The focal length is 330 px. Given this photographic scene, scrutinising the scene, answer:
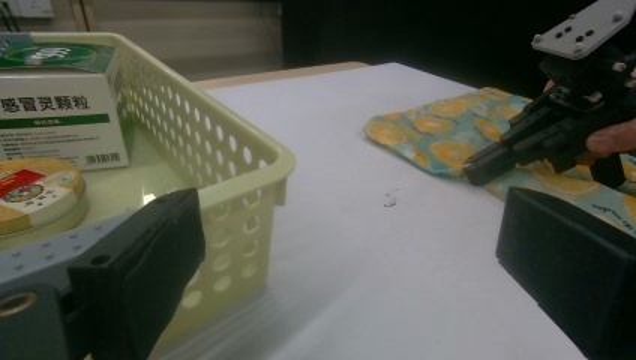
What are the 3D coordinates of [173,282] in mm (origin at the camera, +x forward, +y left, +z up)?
(73, 33, -23)

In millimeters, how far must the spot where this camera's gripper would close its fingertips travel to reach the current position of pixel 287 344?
89

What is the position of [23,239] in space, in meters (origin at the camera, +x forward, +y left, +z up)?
(0.177, 0.162, -0.032)

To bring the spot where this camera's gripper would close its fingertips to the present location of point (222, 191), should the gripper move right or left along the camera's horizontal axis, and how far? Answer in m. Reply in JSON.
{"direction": "left", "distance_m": 0.044}

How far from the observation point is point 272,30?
1.726m

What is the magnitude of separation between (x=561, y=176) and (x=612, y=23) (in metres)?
0.142

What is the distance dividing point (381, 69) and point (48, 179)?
0.549 m

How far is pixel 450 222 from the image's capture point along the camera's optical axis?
25.3cm

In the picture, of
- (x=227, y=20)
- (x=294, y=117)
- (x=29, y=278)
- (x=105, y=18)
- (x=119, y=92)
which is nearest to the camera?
(x=29, y=278)

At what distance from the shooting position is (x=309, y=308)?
0.177 meters

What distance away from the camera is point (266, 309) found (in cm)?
17.3

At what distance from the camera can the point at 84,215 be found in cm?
20.9

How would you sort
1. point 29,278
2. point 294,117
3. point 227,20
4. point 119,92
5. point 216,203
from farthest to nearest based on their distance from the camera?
point 227,20 → point 294,117 → point 119,92 → point 216,203 → point 29,278

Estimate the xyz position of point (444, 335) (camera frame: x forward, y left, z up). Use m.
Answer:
(0.172, -0.067, -0.082)

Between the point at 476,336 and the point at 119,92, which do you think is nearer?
the point at 476,336

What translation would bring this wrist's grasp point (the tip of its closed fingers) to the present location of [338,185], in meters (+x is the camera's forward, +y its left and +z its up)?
(0.166, -0.008, 0.003)

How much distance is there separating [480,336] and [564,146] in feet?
0.595

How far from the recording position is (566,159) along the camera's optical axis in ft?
0.884

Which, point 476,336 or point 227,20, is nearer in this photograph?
point 476,336

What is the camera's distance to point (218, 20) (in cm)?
151.5

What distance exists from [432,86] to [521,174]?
299 mm

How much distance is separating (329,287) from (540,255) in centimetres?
13.1

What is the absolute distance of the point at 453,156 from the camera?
0.327 m

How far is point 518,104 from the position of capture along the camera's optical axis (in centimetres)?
48.3

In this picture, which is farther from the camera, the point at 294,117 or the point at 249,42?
the point at 249,42

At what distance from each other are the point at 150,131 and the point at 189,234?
0.793 ft

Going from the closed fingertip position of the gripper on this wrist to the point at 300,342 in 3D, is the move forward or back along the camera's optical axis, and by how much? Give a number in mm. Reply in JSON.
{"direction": "forward", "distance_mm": 46}
